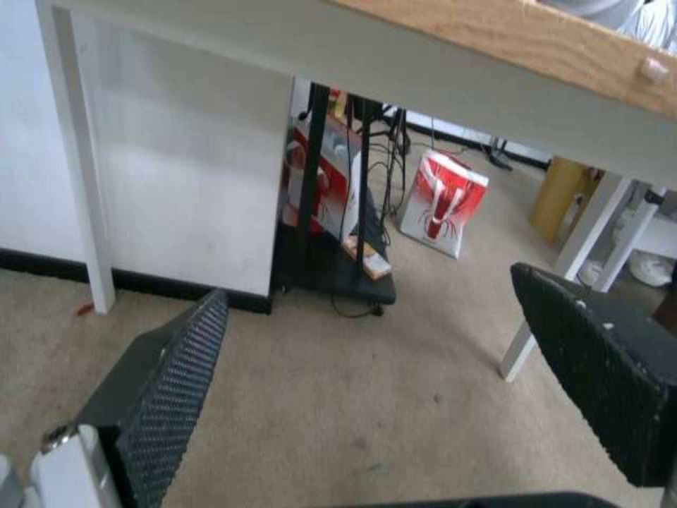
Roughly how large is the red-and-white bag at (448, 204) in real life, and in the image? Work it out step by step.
True span ≈ 26.7 cm
Edge pixels: (410, 189), (471, 214)
Span in the image = √((471 - 410)² + (214 - 189)²) = 66 px
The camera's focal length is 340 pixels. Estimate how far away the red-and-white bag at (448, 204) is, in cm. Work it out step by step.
Distance from the camera = focal length · true span / span in the image = 340 · 26.7 / 66 = 137.5 cm
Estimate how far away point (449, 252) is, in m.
1.54
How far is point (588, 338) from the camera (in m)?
0.08
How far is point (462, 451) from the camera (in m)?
0.87
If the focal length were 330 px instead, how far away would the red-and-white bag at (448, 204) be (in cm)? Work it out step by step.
Distance from the camera = focal length · true span / span in the image = 330 · 26.7 / 66 = 133.5 cm
